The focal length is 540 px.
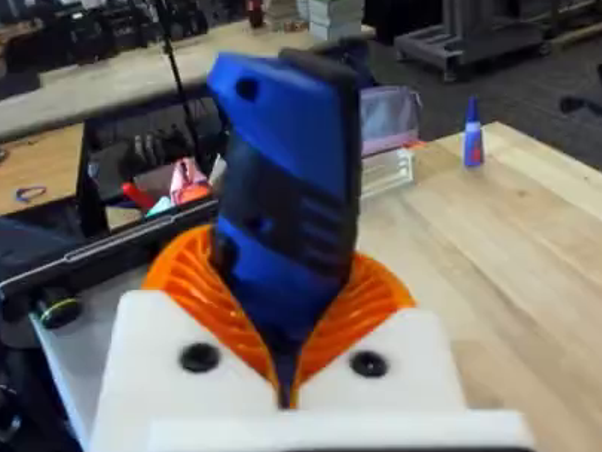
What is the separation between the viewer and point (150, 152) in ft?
8.11

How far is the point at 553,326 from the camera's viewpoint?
1.926 feet

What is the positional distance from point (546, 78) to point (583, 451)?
340.7 centimetres

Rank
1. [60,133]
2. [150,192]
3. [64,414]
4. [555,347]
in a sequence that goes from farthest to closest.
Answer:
1. [60,133]
2. [150,192]
3. [555,347]
4. [64,414]

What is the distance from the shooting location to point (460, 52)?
364.1cm

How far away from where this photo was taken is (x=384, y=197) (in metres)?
0.87

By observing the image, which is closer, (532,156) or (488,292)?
(488,292)

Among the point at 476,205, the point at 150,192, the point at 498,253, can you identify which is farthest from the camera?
the point at 150,192

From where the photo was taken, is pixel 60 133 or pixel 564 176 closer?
pixel 564 176

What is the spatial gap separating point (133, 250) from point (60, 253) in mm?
36

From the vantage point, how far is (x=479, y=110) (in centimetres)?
317.0

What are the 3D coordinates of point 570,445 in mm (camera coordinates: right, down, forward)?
(224, 184, 473)

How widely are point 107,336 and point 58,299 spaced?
0.106ft

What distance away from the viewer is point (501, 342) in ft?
1.90

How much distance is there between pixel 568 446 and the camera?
472mm

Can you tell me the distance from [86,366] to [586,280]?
0.57 meters

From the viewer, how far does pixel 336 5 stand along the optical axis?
2190mm

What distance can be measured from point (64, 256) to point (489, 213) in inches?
25.35

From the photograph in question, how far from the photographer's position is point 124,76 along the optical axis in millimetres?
2351

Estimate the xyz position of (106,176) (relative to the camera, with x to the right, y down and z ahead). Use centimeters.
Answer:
(-84.6, -21.6, 231.4)

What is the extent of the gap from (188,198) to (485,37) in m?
3.42

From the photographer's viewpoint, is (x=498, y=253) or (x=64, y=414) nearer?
(x=64, y=414)

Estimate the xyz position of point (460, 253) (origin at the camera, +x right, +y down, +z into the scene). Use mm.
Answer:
(205, 35, 719)
